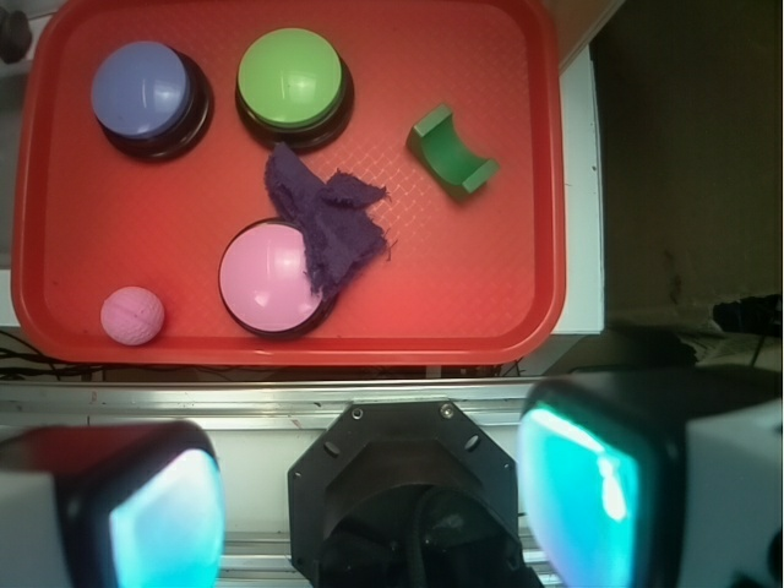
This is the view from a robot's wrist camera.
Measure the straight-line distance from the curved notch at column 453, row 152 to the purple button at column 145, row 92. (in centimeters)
21.6
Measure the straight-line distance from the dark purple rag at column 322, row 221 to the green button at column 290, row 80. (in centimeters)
9.8
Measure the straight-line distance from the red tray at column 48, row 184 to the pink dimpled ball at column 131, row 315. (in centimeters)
13.2
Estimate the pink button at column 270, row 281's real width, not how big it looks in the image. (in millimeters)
59
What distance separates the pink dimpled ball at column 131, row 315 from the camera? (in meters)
0.265
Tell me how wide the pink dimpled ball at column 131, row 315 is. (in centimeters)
4.1
